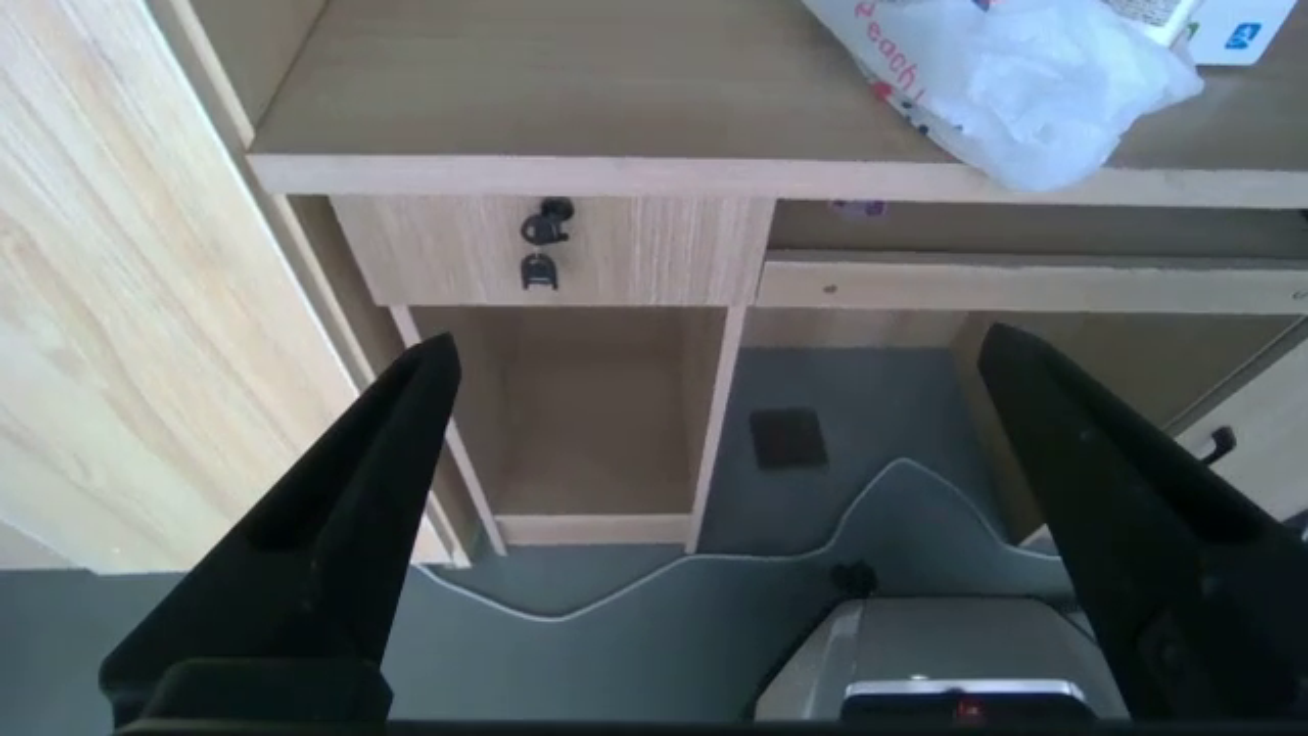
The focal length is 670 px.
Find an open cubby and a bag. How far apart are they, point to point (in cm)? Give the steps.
Open cubby: pixel (583, 418), depth ~ 93.7 cm
Bag: pixel (1024, 82), depth ~ 36.2 cm
Difference in the image plane ~ 36.5 cm
Depth difference = 93.7 - 36.2 = 57.5 cm
Straight-line distance = sqrt(difference in the image plane**2 + depth difference**2) = sqrt(36.5**2 + 57.5**2) = 68.1 cm
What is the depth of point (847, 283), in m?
0.501
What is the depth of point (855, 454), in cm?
104.5
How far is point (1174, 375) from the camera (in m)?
0.698
